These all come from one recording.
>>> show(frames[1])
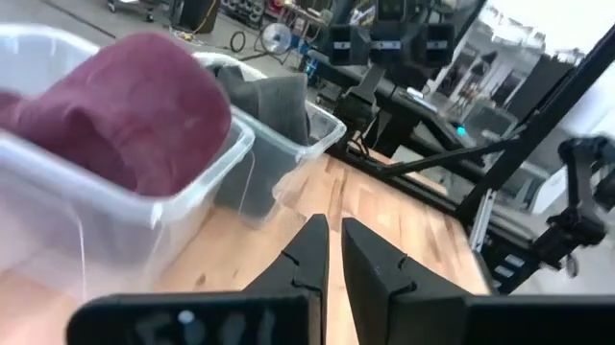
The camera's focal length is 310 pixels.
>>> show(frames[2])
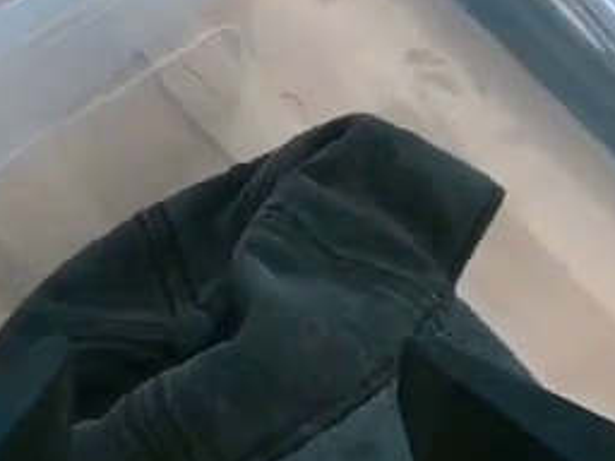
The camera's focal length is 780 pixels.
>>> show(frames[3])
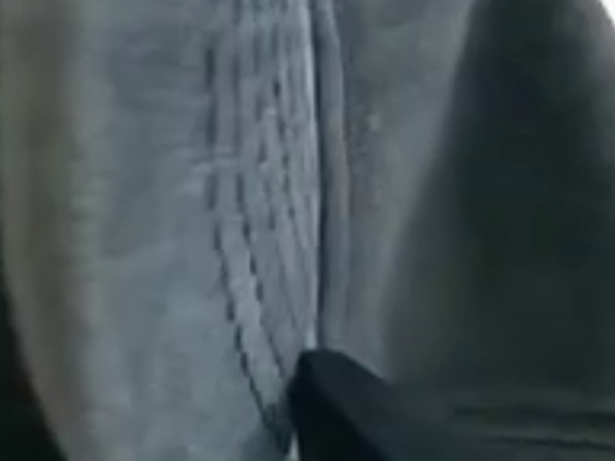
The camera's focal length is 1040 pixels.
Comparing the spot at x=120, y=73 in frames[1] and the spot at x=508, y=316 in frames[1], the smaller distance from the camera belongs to the spot at x=508, y=316 in frames[1].
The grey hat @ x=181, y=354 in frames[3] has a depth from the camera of 9.1 centimeters.
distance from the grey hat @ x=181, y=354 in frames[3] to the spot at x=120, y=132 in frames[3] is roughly 2.1 centimeters
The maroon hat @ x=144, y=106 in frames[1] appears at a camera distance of 31.3 centimeters.
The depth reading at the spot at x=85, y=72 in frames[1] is 32.4 centimeters.
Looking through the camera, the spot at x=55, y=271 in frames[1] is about 27.7 centimeters away.
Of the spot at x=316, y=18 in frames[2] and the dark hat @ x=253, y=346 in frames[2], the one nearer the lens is the dark hat @ x=253, y=346 in frames[2].
